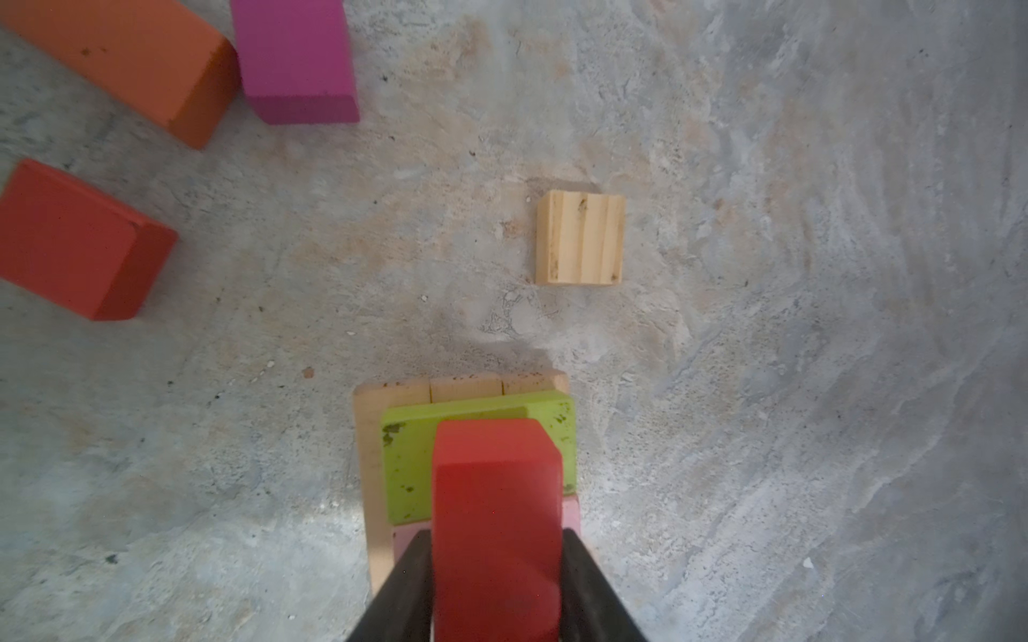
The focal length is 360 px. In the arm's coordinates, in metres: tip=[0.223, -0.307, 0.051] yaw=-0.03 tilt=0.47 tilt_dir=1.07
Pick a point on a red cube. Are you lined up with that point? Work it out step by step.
Red cube: pixel (83, 250)
Going straight down, the gripper lands at: (492, 550)
Error right in the picture ≈ -0.106 m
Error up in the picture ≈ 0.075 m
Picture right, in the arm's axes = (cos(yaw), sin(yaw)) = (cos(-0.03), sin(-0.03)) = (1.000, -0.030)
Picture up, in the arm's axes = (-sin(yaw), cos(yaw)) = (0.030, 1.000)
Move = error right × picture right + error up × picture up = -0.106 × (1.000, -0.030) + 0.075 × (0.030, 1.000) = (-0.104, 0.078) m
Target = tip + move = (0.223, -0.307) + (-0.104, 0.078) = (0.119, -0.229) m
Length of the move = √((-0.104)² + 0.078²) = 0.130 m
Lined up (within 0.02 m)? 0.130 ≥ 0.02, so no
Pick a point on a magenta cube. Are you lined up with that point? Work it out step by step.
Magenta cube: pixel (290, 34)
Going straight down, the gripper lands at: (492, 550)
Error right in the picture ≈ -0.052 m
Error up in the picture ≈ 0.134 m
Picture right, in the arm's axes = (cos(yaw), sin(yaw)) = (cos(-0.03), sin(-0.03)) = (1.000, -0.030)
Picture up, in the arm's axes = (-sin(yaw), cos(yaw)) = (0.030, 1.000)
Move = error right × picture right + error up × picture up = -0.052 × (1.000, -0.030) + 0.134 × (0.030, 1.000) = (-0.048, 0.136) m
Target = tip + move = (0.223, -0.307) + (-0.048, 0.136) = (0.175, -0.171) m
Length of the move = √((-0.048)² + 0.136²) = 0.144 m
Lined up (within 0.02 m)? 0.144 ≥ 0.02, so no
